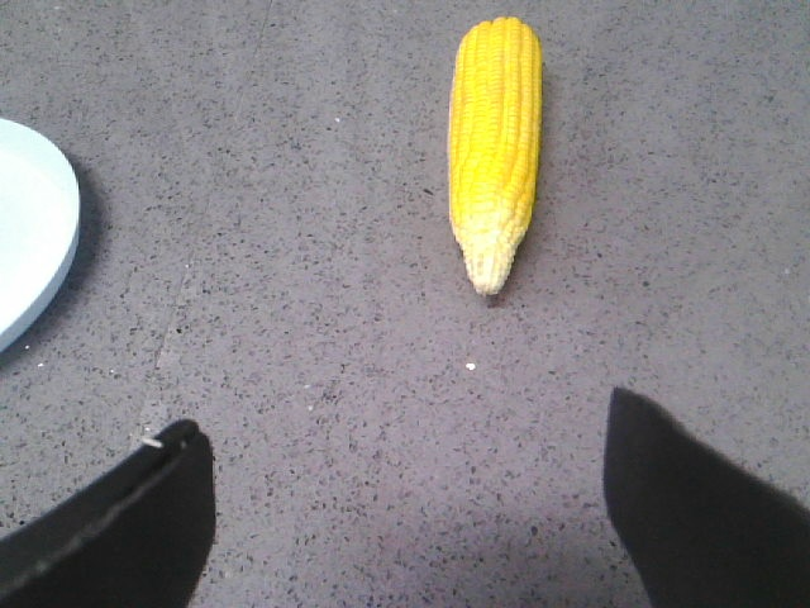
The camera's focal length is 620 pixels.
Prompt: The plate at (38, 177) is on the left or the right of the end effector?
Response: Left

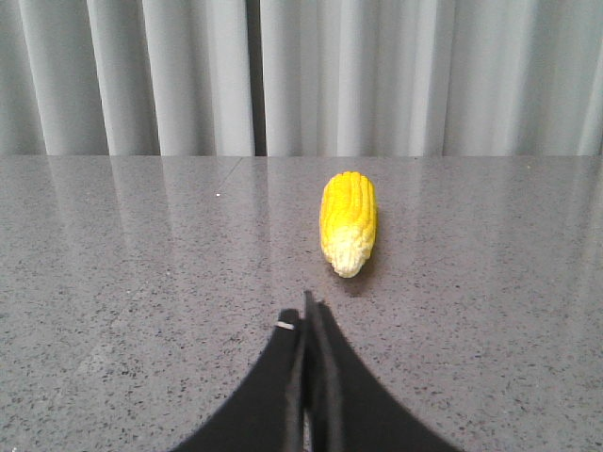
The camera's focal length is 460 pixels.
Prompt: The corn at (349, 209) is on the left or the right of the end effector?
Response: Right

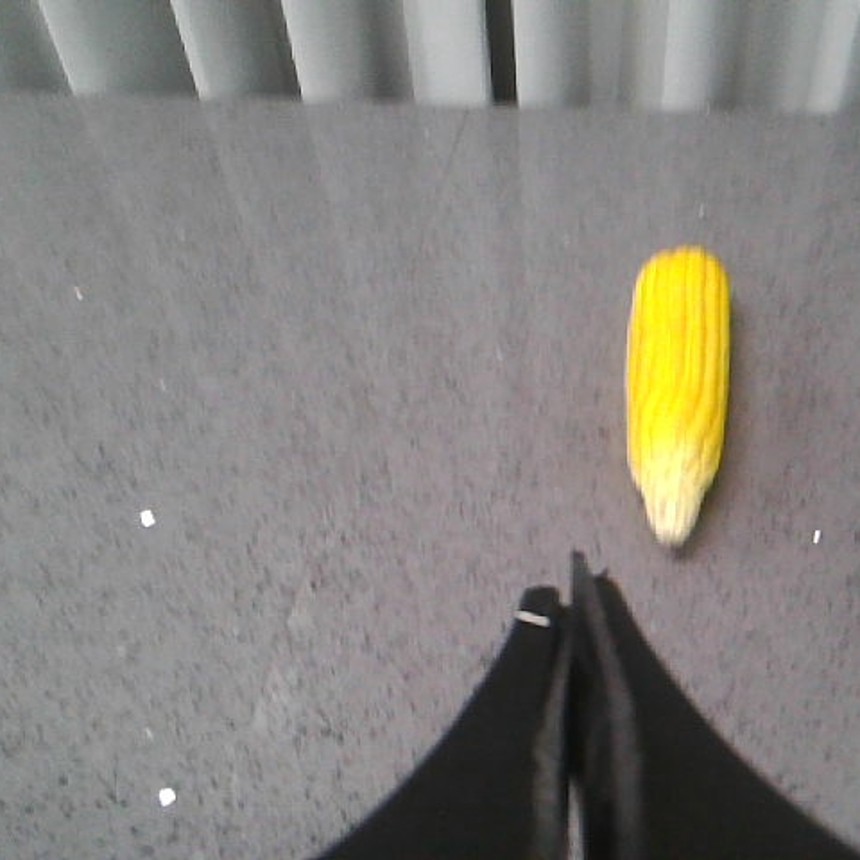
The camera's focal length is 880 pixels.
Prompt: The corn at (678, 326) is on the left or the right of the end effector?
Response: Right

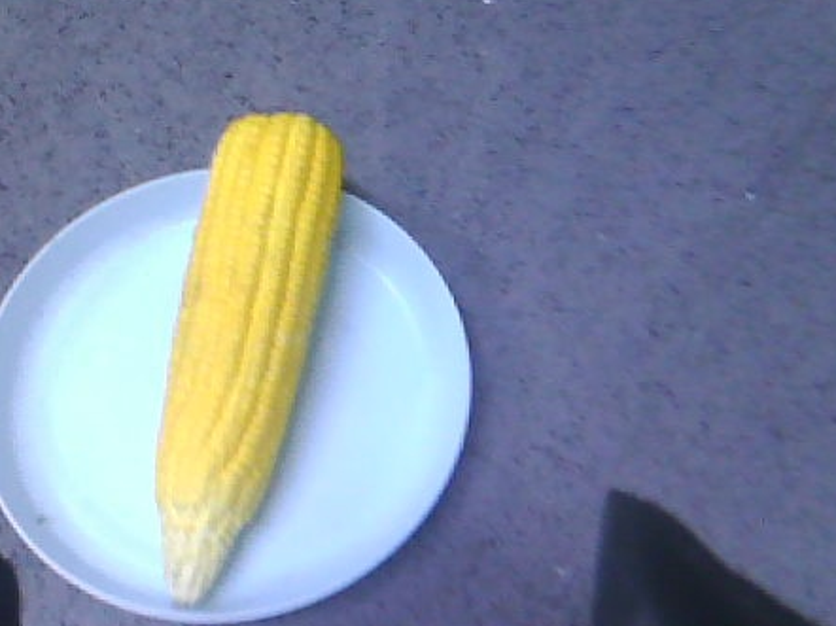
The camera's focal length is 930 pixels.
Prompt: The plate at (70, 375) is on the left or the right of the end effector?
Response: Left

